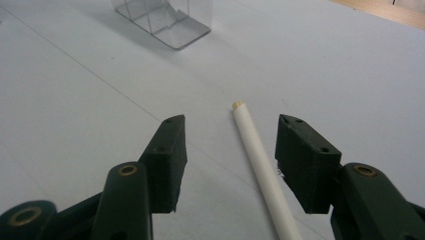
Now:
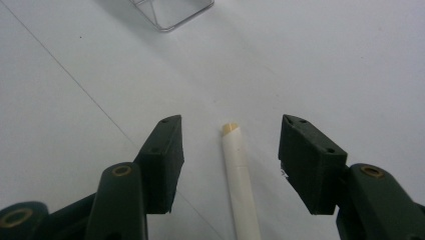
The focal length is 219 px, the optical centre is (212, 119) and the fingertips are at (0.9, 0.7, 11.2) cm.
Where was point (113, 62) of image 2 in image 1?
[141, 73]
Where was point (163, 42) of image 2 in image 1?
[177, 57]
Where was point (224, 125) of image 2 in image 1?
[232, 104]
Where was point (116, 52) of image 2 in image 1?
[142, 66]
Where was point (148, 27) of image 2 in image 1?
[164, 48]
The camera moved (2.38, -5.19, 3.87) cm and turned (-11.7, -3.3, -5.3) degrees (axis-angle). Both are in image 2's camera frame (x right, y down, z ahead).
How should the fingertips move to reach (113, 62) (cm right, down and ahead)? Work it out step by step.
Same point in image 1: (141, 73)
Lens distortion: small
Without the rotation = (141, 73) rotated by (11.7, 3.3, 5.3) degrees = (157, 18)
Shift in x = 157 - 113 = 44 px
Pixels from centre = 157 - 212 = -55 px
Depth = (focal length * move right - pixels from centre * move ahead) / shift = (219 * 2.38 - (-55) * 3.87) / 44 = (521.22 - (-212.85)) / 44 = 734.07 / 44 = 16.7 cm
Right of the camera = (x - centre x) * depth / focal length = (113 - 212) * 16.7 / 219 = -7.5 cm
Down from the camera = (y - centre y) * depth / focal length = (62 - 119) * 16.7 / 219 = -4.3 cm
From the fingertips = (right, down, depth) - fingertips = (-7.5, -4.3, 16.7) - (0.9, 0.7, 11.2) = (-8.4, -5.0, 5.5) cm
Would closing now pinch that exact spot? no
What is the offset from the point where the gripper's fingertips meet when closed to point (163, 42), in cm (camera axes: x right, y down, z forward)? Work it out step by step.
Same point in image 1: (177, 57)
Lens distortion: small
Without the rotation = (177, 57) rotated by (11.7, 3.3, 5.3) degrees = (196, 3)
Shift in y = 3 - 42 = -39 px
Pixels from centre = 3 - 119 = -116 px
Depth = (focal length * move down - pixels from centre * move ahead) / shift = (219 * (-5.19) - (-116) * 3.87) / (-39) = (-1136.61 - (-448.92)) / (-39) = -687.69 / (-39) = 17.6 cm
Right of the camera = (x - centre x) * depth / focal length = (163 - 212) * 17.6 / 219 = -3.9 cm
Down from the camera = (y - centre y) * depth / focal length = (42 - 119) * 17.6 / 219 = -6.2 cm
From the fingertips = (right, down, depth) - fingertips = (-3.9, -6.2, 17.6) - (0.9, 0.7, 11.2) = (-4.8, -6.9, 6.4) cm
Would closing now pinch that exact spot? no
